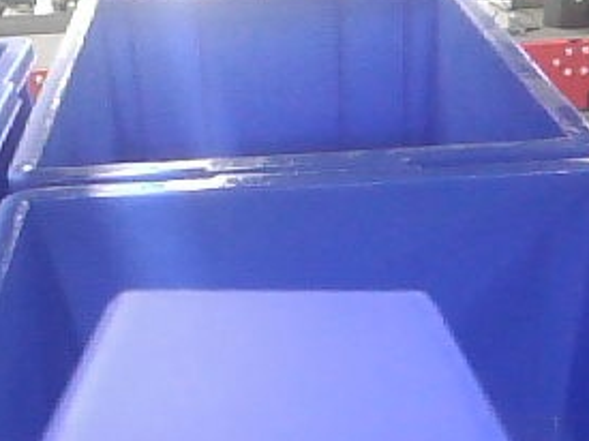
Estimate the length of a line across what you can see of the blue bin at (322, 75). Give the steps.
True size ≈ 34.7 cm
Edges: (40, 92), (532, 63)
Size in pixels = √((532 − 40)² + (92 − 63)²) = 493 px
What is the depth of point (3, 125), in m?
0.650
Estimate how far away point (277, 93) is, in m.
1.013
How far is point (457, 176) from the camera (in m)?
0.589
